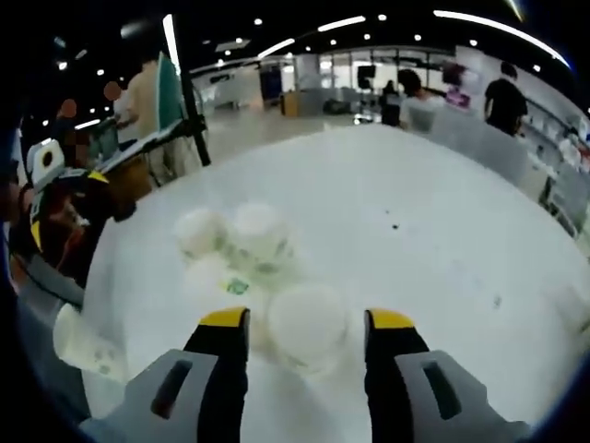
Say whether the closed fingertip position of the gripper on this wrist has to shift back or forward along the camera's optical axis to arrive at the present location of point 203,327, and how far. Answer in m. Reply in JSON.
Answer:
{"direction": "back", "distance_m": 0.055}

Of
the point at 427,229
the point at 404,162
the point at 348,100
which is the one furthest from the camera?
the point at 348,100

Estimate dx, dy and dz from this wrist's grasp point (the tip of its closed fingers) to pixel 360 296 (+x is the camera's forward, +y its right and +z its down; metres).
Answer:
(0.068, 0.048, 0.022)

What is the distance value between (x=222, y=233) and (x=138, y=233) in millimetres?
296

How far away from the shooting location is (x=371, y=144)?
0.57m

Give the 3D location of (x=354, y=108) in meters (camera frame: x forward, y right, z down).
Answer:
(4.408, 1.294, -3.072)

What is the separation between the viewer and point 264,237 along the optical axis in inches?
7.21

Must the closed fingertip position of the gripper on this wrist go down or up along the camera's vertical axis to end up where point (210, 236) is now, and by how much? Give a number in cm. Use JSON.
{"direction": "up", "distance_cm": 4.3}

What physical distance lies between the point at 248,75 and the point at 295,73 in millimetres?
1382

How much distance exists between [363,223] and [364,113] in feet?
16.70

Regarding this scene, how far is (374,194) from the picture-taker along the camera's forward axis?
34.6 cm

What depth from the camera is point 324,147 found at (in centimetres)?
56.1

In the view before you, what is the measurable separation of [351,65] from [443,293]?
562.4cm

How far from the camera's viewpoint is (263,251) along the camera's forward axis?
0.18 m

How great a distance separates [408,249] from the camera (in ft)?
0.78

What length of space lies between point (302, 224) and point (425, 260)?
184 millimetres

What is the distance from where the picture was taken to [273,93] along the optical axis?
15.044 feet

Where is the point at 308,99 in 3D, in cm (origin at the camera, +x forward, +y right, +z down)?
(430.6, 7.4, -323.3)

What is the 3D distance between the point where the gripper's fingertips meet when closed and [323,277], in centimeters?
9.3

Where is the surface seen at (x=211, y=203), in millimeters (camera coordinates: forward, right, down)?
(360, -188, -42)

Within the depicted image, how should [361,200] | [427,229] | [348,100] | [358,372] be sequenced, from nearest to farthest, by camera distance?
[358,372] < [427,229] < [361,200] < [348,100]

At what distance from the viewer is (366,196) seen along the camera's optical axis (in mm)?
342

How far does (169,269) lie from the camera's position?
9.19 inches

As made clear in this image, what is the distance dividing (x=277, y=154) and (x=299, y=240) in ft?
1.17

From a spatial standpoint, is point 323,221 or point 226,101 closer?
point 323,221

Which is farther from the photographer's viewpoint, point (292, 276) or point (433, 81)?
point (433, 81)

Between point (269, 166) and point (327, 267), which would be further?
point (269, 166)
